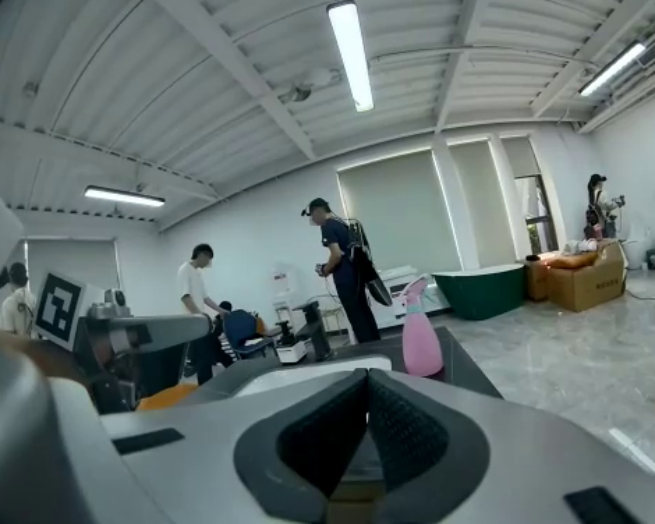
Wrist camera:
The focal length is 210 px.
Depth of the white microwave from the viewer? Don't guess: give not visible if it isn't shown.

not visible

